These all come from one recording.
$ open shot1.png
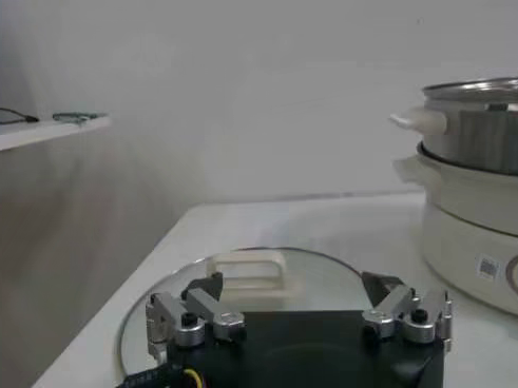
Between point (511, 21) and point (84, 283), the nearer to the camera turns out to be point (511, 21).
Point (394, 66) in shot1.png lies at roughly 64.3 centimeters from the camera.
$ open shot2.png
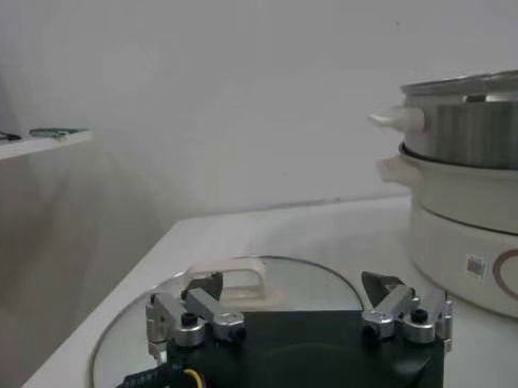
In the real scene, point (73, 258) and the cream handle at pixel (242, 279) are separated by 62.5 centimeters, point to point.
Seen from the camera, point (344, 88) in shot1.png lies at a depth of 66.7 centimeters.
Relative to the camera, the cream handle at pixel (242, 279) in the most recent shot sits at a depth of 38.8 centimeters.
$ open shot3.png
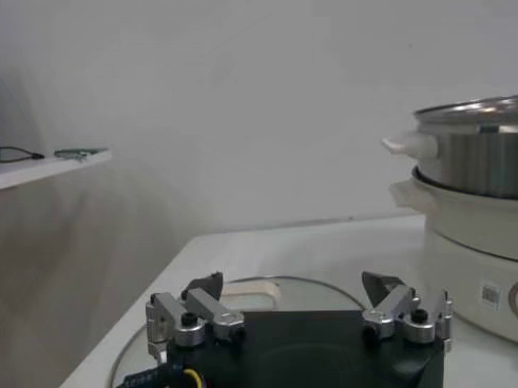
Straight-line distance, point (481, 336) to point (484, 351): 2.1 centimeters.
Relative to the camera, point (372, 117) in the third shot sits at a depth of 66.5 centimeters.
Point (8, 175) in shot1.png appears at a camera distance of 83.6 centimeters.
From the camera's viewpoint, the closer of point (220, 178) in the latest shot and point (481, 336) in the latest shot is point (481, 336) in the latest shot.
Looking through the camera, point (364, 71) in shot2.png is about 64.3 centimeters away.
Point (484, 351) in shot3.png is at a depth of 31.4 centimeters.
